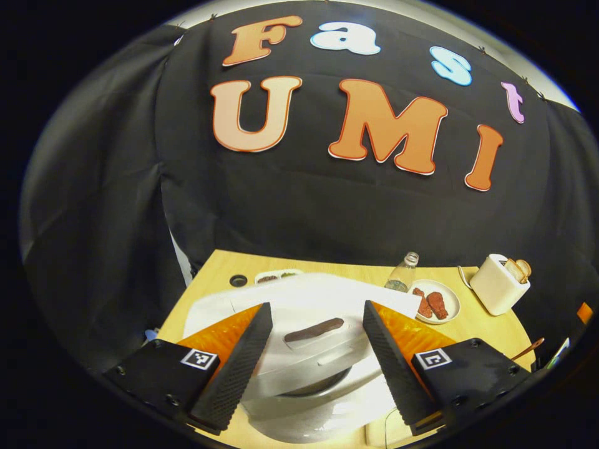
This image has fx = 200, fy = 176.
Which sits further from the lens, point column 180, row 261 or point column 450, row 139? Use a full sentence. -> Depth comparison of point column 450, row 139 and point column 180, row 261: the farther is point column 180, row 261.
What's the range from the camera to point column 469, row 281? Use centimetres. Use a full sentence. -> From where the picture was taken, point column 469, row 281 is about 54.5 centimeters away.
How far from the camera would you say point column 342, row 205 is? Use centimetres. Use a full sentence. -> Point column 342, row 205 has a depth from the camera of 64.3 centimeters.
